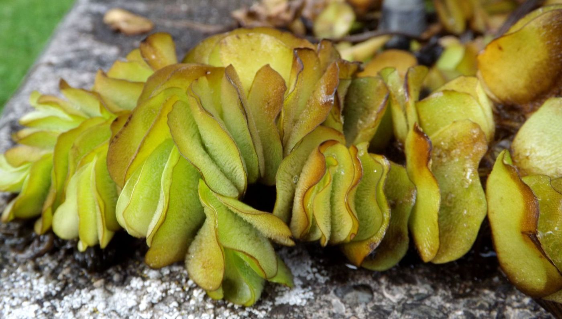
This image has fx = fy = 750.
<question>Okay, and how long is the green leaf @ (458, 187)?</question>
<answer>0.023 meters</answer>
